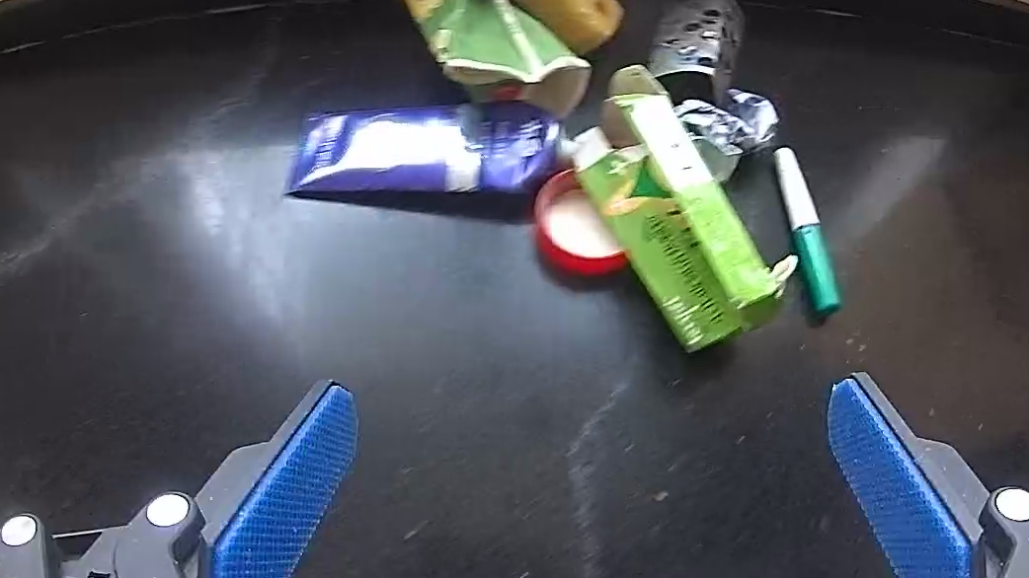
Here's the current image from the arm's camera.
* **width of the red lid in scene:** 33 millimetres
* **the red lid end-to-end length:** 49 millimetres
